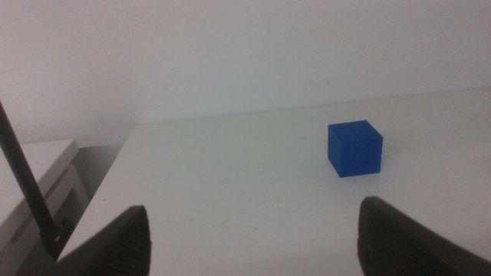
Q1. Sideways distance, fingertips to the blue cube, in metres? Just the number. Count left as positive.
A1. -0.129

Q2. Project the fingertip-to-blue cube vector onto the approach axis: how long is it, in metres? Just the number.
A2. 0.291

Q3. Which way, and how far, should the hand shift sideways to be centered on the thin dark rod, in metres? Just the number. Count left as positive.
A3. 0.282

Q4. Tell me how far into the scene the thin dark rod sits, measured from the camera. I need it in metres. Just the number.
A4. 0.415

